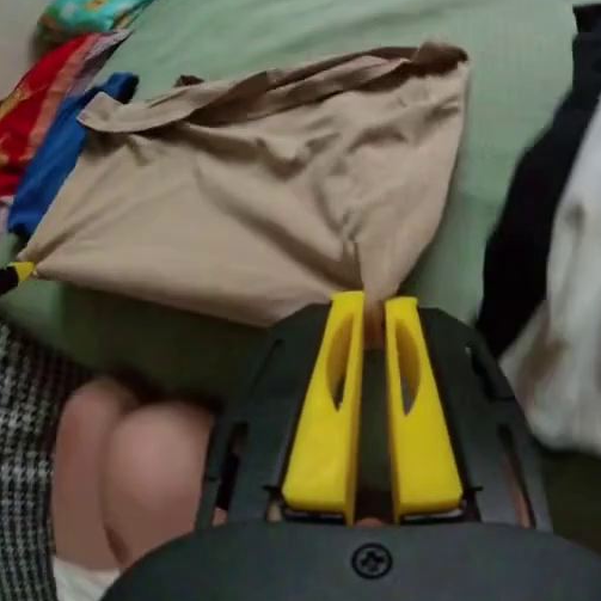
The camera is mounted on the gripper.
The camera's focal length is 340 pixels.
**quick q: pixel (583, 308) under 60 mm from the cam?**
nope

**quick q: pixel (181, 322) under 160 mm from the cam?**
nope

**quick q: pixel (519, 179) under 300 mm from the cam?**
yep

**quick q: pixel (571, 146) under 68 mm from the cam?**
nope

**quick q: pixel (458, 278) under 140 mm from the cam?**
nope

